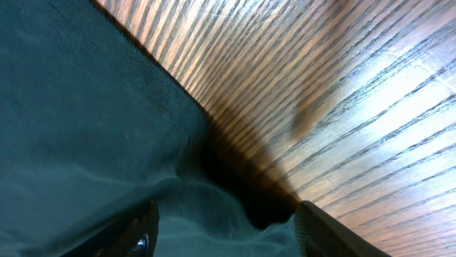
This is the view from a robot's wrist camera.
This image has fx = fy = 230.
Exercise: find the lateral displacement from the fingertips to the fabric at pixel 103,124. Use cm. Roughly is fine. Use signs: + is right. -7
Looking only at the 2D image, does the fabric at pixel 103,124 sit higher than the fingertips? yes
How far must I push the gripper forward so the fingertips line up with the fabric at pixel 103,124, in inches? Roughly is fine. 2
